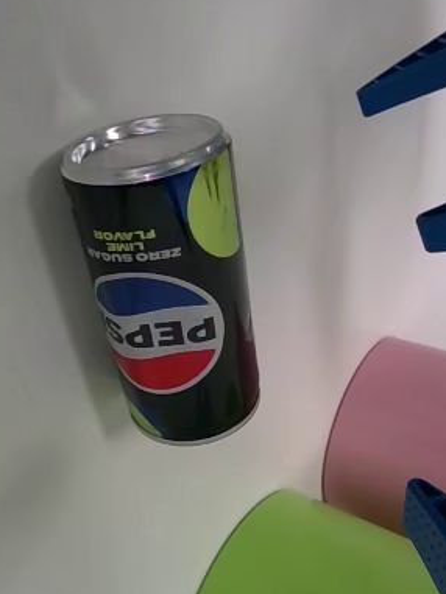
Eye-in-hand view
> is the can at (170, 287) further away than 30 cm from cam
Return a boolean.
false
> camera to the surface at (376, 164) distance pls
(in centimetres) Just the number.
40.0
